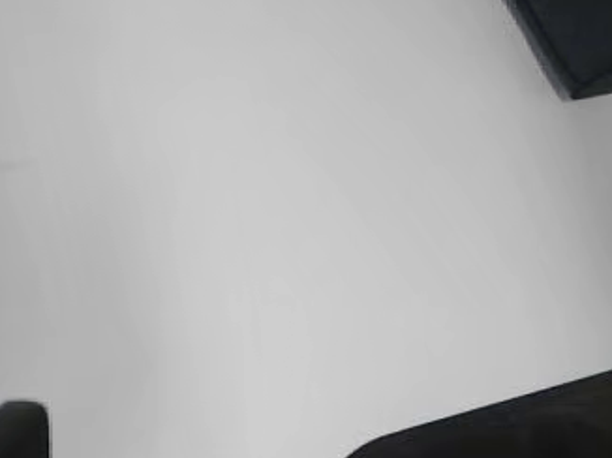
From where the picture was taken, the point at (29, 25) is about 42.0 cm away.
From where the picture was taken, the point at (417, 141) is about 43.5 cm away.
From where the picture was taken, the point at (477, 139) is about 44.1 cm away.
From where the picture was taken, the point at (500, 291) is about 42.1 cm away.
From where the picture was taken, the point at (393, 55) is about 44.6 cm away.
From where the picture was taken, the point at (509, 252) is about 42.7 cm away.
The depth of the point at (0, 160) is 40.0 cm.
